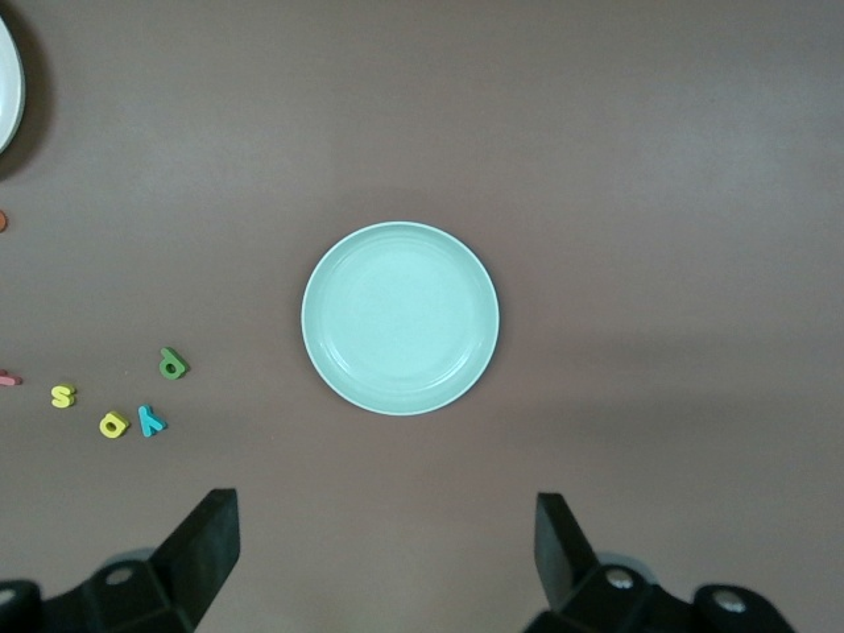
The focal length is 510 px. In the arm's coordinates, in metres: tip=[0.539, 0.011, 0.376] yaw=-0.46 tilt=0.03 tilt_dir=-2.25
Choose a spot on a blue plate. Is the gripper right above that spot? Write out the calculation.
Blue plate: pixel (400, 303)
Where the gripper would land: (413, 324)
Error right in the picture ≈ -0.013 m
Error up in the picture ≈ 0.022 m
Picture right, in the arm's axes = (cos(yaw), sin(yaw)) = (cos(-0.46), sin(-0.46)) = (0.896, -0.444)
Picture up, in the arm's axes = (-sin(yaw), cos(yaw)) = (0.444, 0.896)
Move = error right * picture right + error up * picture up = -0.013 * (0.896, -0.444) + 0.022 * (0.444, 0.896) = (-0.002, 0.025) m
Goal = tip + move = (0.539, 0.011) + (-0.002, 0.025) = (0.537, 0.036) m
Distance to move = sqrt((-0.002)^2 + 0.025^2) = 0.025 m
Lined up (within 0.02 m)? 0.025 >= 0.02, so no
